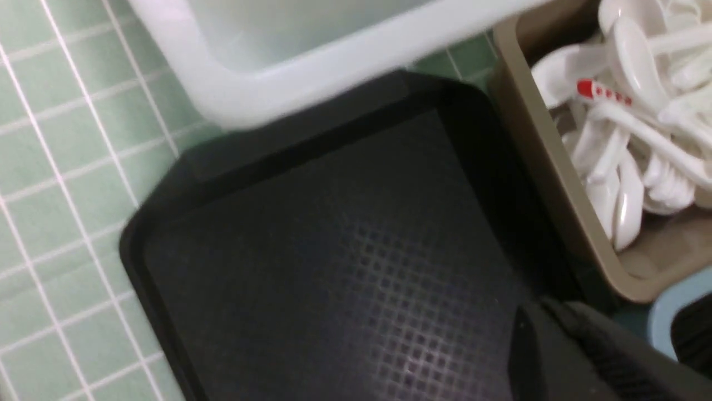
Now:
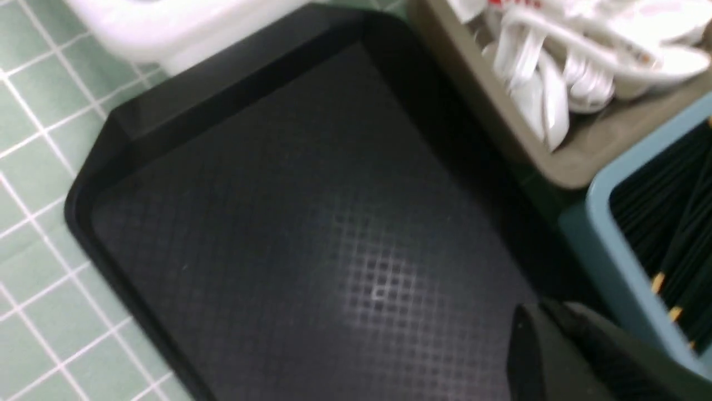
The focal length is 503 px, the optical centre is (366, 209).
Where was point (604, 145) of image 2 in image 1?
[676, 259]
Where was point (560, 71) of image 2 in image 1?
[641, 172]
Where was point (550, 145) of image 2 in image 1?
[617, 245]
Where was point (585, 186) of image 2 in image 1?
[648, 302]
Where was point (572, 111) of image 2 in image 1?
[645, 212]
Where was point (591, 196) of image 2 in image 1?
[653, 315]
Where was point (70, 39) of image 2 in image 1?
[156, 70]
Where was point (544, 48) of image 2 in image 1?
[628, 147]
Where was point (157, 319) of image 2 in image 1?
[188, 359]
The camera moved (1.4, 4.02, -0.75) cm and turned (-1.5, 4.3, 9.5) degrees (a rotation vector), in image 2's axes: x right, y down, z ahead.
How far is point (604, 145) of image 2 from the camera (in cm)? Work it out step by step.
Same point in image 1: (676, 259)
Lens distortion: small
Corrected for the turn = (676, 259) rotated by (1.5, -4.3, -9.5) degrees = (629, 197)
Parallax in y = 197 - 145 = 52 px
Pixels from centre = 197 - 209 = -12 px
Depth = (focal length * move down - pixels from centre * move ahead) / parallax = (503 * 4.02 - (-12) * (-0.75)) / 52 = (2022.06 - 9) / 52 = 2013.06 / 52 = 38.7 cm
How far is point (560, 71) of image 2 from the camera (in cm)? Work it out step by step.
Same point in image 1: (641, 172)
Lens distortion: small
Corrected for the turn = (641, 172) rotated by (1.5, -4.3, -9.5) degrees = (584, 120)
Parallax in y = 120 - 71 = 49 px
Pixels from centre = 120 - 209 = -89 px
Depth = (focal length * move down - pixels from centre * move ahead) / parallax = (503 * 4.02 - (-89) * (-0.75)) / 49 = (2022.06 - 66.75) / 49 = 1955.31 / 49 = 39.9 cm
